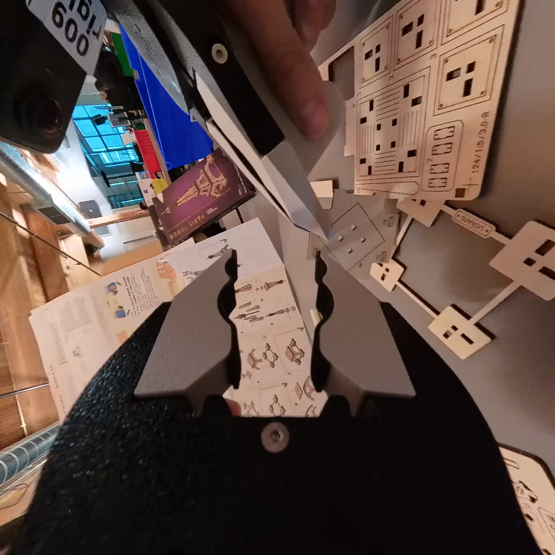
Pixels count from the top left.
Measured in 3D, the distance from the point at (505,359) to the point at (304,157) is one hundred fifty millimetres.
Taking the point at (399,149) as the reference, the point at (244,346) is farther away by two hundred forty-seven millimetres.
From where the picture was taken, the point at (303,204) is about one hundred twenty-five millimetres away.
